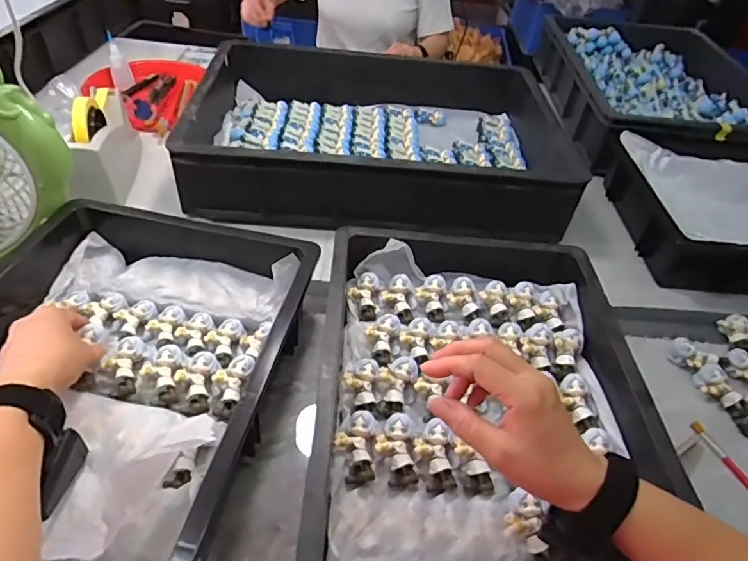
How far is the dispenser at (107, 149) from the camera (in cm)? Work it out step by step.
Edge pixels: (115, 93), (115, 204)
Actual span ~ 16.8 cm
Span in pixels = 204 - 93 = 111 px
Focal length ~ 500 px
Distance = focal length * actual span / span in pixels = 500 * 16.8 / 111 = 75.7 cm
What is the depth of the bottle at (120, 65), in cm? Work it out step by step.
Edge pixels: (107, 30), (126, 89)
Actual span ~ 12.4 cm
Span in pixels = sqrt((126 - 107)**2 + (89 - 30)**2) = 62 px
Distance = focal length * actual span / span in pixels = 500 * 12.4 / 62 = 100.0 cm
